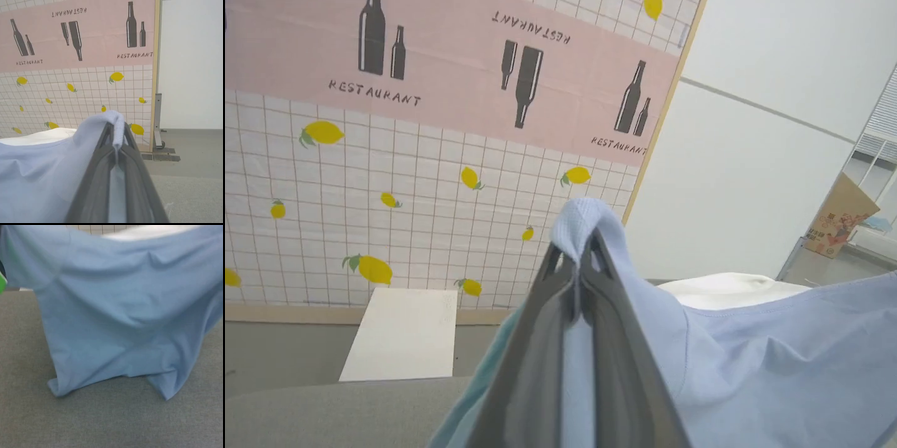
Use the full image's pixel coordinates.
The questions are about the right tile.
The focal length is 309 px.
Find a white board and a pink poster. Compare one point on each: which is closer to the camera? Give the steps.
White board: at (403, 336), depth ≈ 69.3 cm
Pink poster: at (415, 80), depth ≈ 61.3 cm
Comparison: 61.3 < 69.3
Closer: pink poster
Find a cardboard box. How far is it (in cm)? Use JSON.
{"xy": [839, 217], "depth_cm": 204.6}
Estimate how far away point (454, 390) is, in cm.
41.2
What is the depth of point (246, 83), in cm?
53.8
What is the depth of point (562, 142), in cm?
75.2
